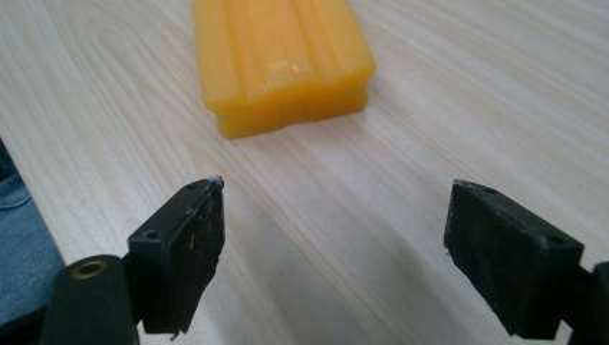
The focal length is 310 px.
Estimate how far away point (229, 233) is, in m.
0.131
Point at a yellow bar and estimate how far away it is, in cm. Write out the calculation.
Position in the image: (286, 61)
Edge pixels: (199, 70), (369, 51)
Size in pixels = √((369 - 199)² + (70 - 51)²) = 171 px
Actual size ≈ 7.4 cm
Depth = focal length · actual size / size in pixels = 310 · 7.4 / 171 = 13.4 cm
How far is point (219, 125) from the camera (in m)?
0.142
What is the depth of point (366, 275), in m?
0.122
